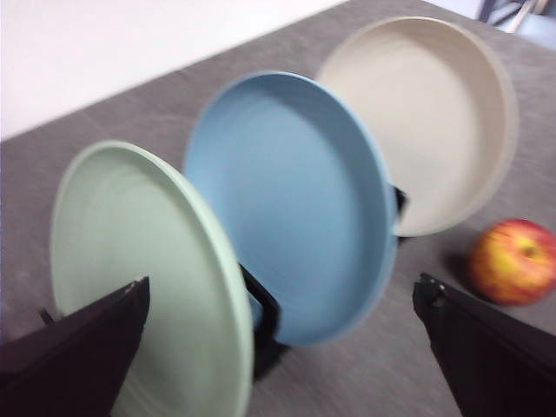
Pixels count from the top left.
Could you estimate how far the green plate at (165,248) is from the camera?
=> approximately 24.8 cm
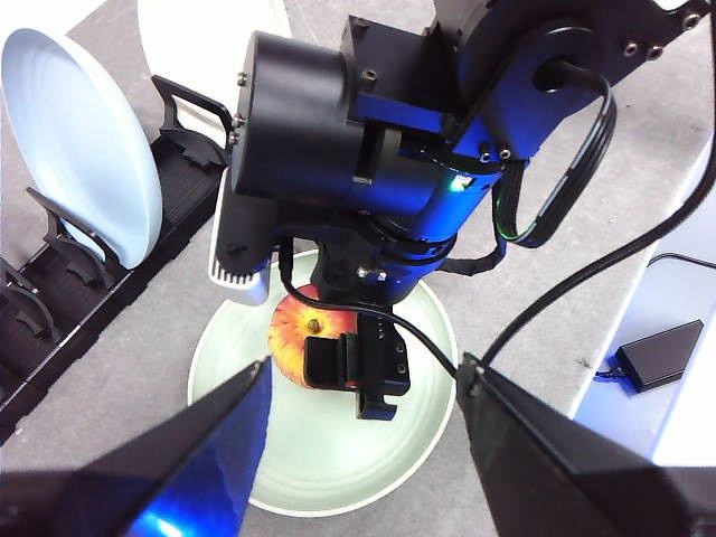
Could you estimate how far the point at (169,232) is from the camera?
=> approximately 45.8 cm
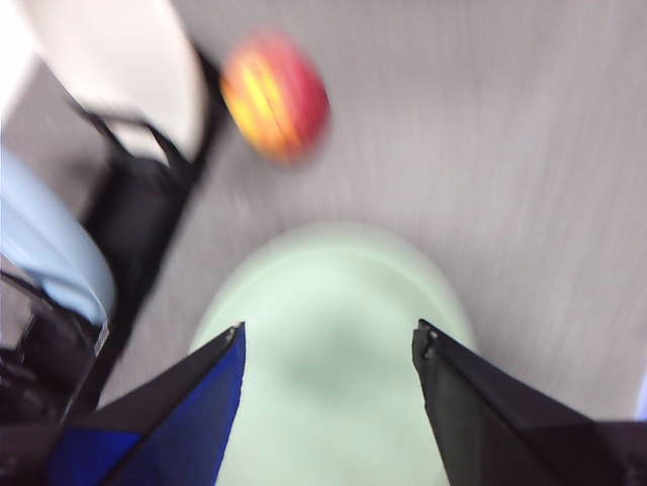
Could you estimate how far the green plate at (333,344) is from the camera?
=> approximately 31.4 cm
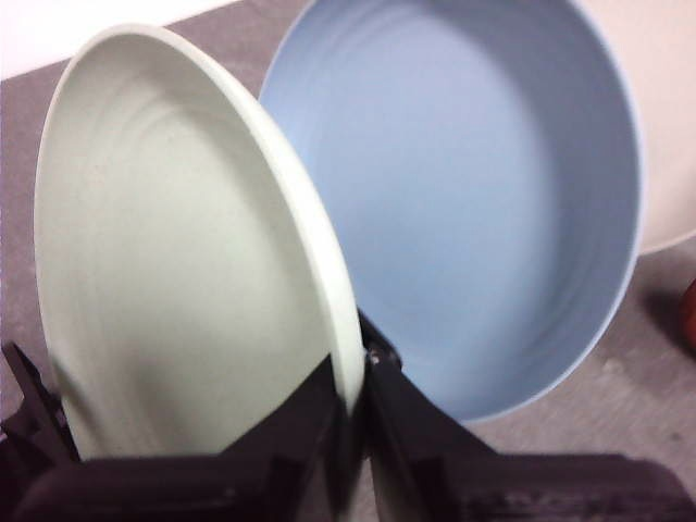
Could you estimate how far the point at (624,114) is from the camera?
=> approximately 15.2 cm
